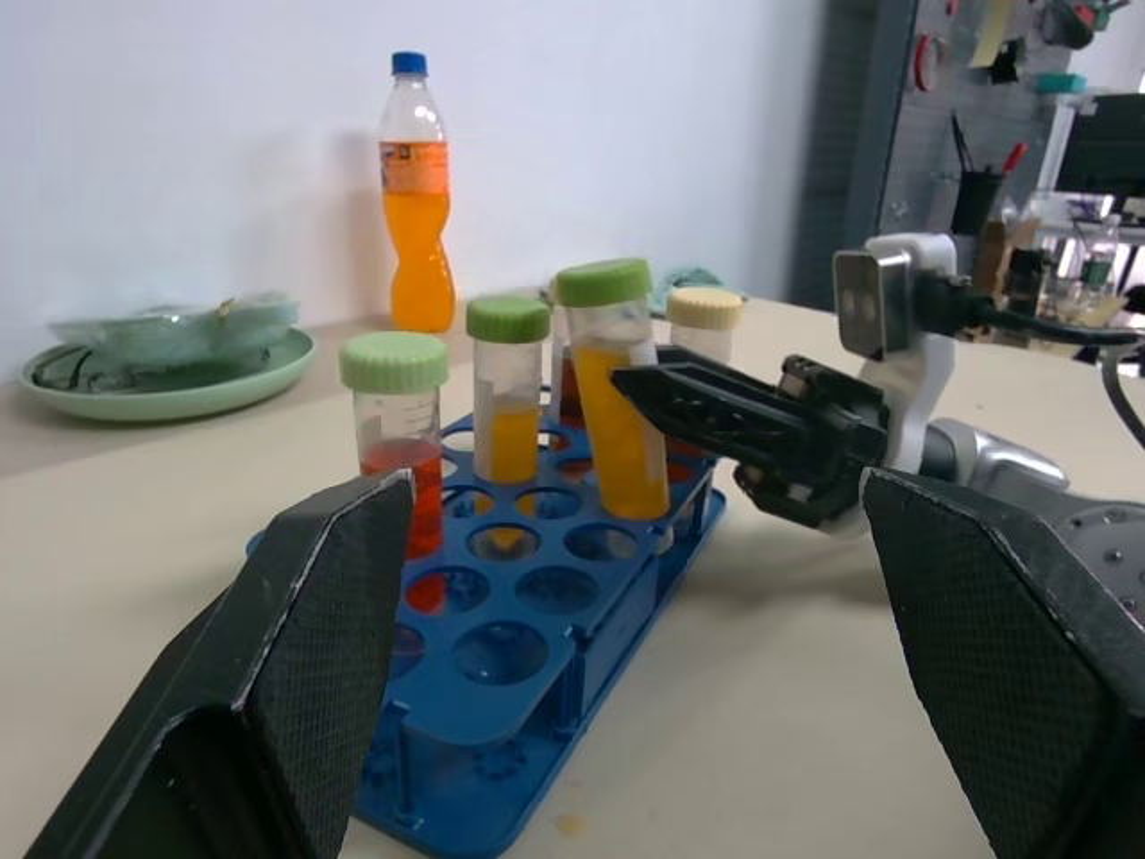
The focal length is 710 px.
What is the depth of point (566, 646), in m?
0.208
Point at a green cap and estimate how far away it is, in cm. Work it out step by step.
Location: (387, 362)
Endpoints: (340, 362), (446, 362)
Span in pixels = 446 - 340 = 106 px
Actual span: about 3.3 cm
Distance from the camera = focal length * actual span / span in pixels = 710 * 3.3 / 106 = 22.1 cm
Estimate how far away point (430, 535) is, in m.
0.250
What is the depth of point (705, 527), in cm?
35.2
